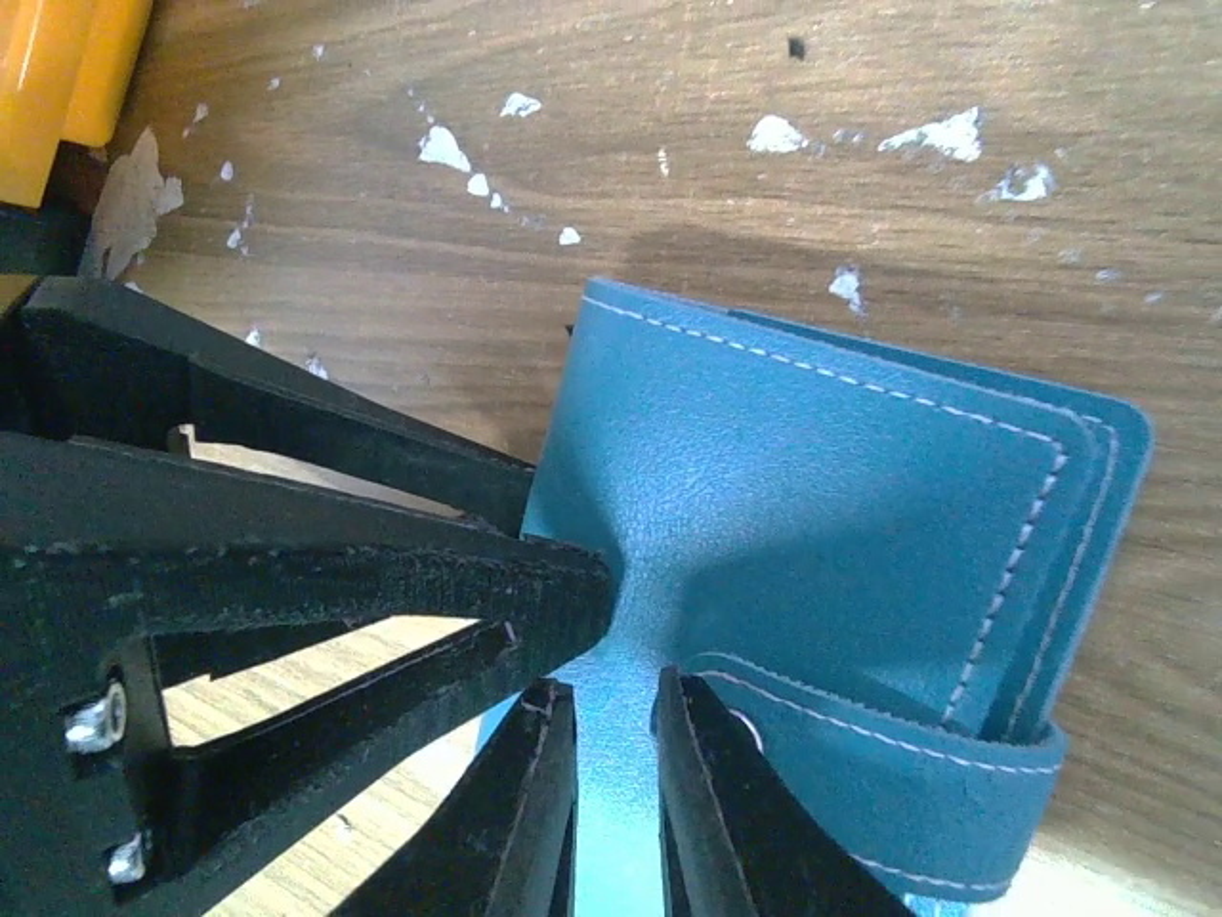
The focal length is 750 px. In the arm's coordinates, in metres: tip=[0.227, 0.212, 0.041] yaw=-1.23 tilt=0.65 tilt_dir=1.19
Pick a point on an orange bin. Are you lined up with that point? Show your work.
Orange bin: at (69, 52)
Spot straight below the gripper: (656, 691)
Offset right in the picture ≈ -0.137 m
Offset up in the picture ≈ 0.120 m
Picture right, in the arm's axes = (cos(yaw), sin(yaw)) = (cos(-1.23), sin(-1.23)) = (0.334, -0.942)
Picture up, in the arm's axes = (-sin(yaw), cos(yaw)) = (0.942, 0.334)
Move = offset right · picture right + offset up · picture up = -0.137 · (0.334, -0.942) + 0.120 · (0.942, 0.334) = (0.067, 0.169) m
Target = tip + move = (0.227, 0.212) + (0.067, 0.169) = (0.294, 0.381) m
Length of the move = √(0.067² + 0.169²) = 0.182 m
Lined up (within 0.02 m)? 0.182 ≥ 0.02, so no
